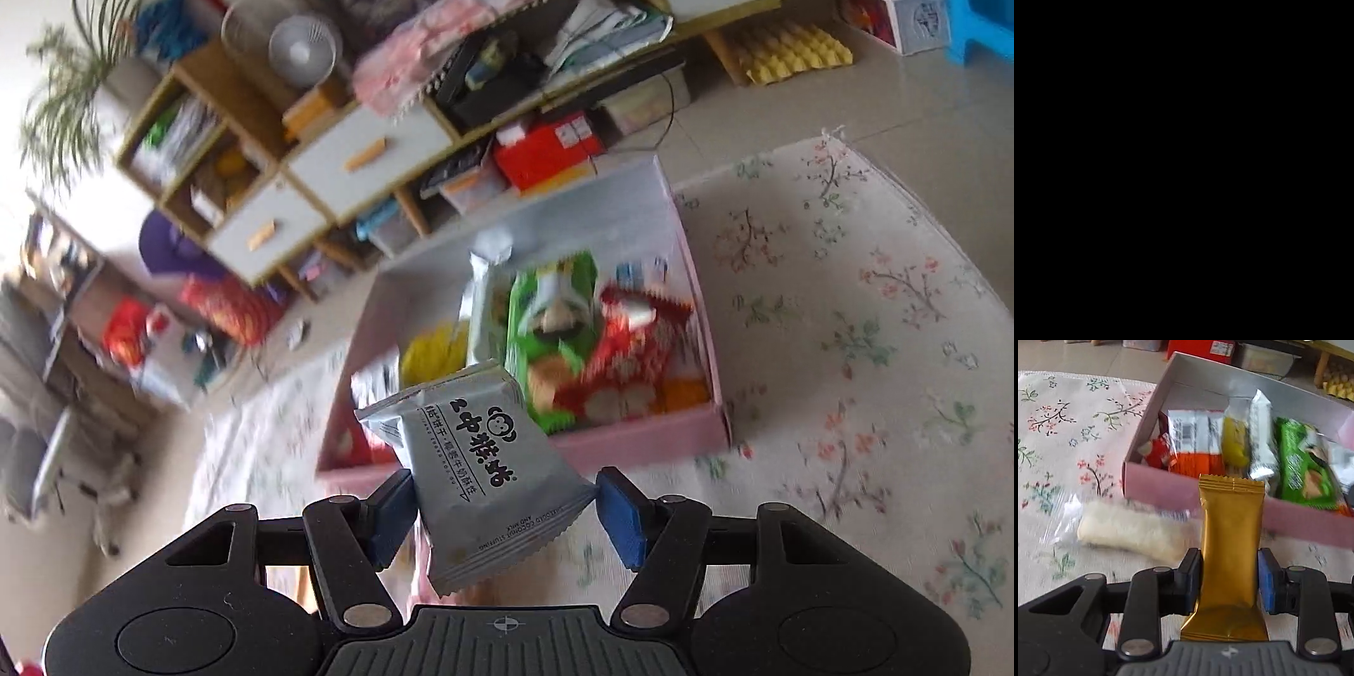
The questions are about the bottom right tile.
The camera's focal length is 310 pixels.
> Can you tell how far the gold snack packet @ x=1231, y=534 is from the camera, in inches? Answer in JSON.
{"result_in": 5.9}
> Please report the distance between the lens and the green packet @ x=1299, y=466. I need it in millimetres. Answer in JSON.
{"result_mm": 271}
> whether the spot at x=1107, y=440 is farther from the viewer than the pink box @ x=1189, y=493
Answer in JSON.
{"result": true}
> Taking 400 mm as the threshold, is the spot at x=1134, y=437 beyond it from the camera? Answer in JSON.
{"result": false}
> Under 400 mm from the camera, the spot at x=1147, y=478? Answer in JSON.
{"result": true}
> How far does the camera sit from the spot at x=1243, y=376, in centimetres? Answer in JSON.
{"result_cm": 35.3}
